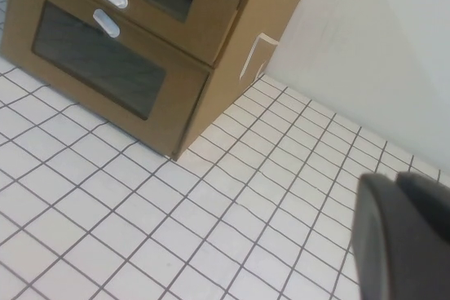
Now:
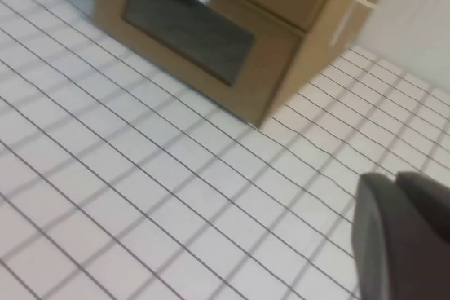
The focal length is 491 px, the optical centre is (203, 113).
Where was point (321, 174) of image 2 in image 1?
[236, 202]
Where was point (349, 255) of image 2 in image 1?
[263, 282]
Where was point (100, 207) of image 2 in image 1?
[11, 251]
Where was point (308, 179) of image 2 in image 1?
[223, 209]
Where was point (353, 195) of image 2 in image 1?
[266, 222]
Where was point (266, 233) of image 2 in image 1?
[184, 266]
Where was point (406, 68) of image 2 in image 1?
[311, 97]
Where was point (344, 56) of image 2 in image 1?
[255, 86]
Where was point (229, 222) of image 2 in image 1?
[147, 257]
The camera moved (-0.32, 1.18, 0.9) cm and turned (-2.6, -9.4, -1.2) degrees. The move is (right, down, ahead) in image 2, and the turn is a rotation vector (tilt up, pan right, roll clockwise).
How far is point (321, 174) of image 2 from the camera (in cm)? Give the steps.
Same point in image 1: (236, 202)
Lens distortion: small
Without the rotation = (236, 202) rotated by (2.6, 9.4, 1.2) degrees = (316, 183)
Shift in y = 183 − 174 = 9 px, too small to triangulate
Estimated depth ≈ 57.3 cm
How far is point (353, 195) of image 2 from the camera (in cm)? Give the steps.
Same point in image 1: (266, 222)
Lens distortion: small
Without the rotation = (266, 222) rotated by (2.6, 9.4, 1.2) degrees = (347, 204)
Shift in y = 204 − 195 = 9 px, too small to triangulate
Estimated depth ≈ 56.2 cm
